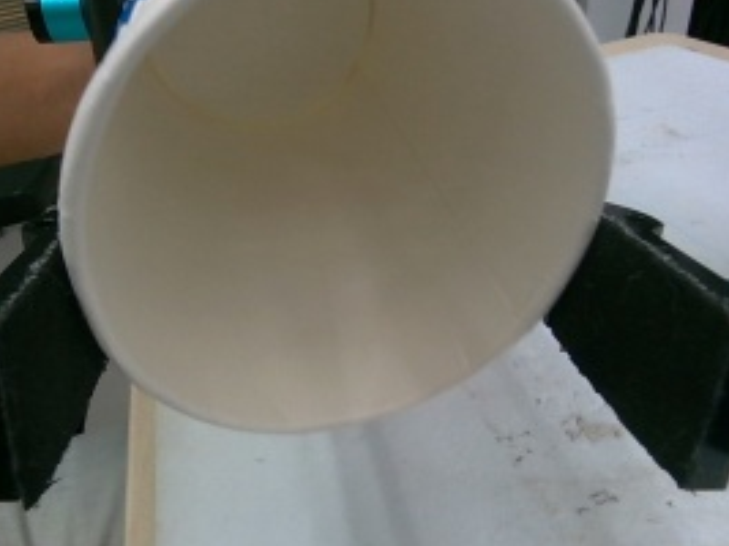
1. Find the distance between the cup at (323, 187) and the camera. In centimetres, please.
approx. 15.3cm
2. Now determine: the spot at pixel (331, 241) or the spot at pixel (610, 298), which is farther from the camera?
the spot at pixel (331, 241)
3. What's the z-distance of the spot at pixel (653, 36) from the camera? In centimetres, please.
approx. 63.9cm
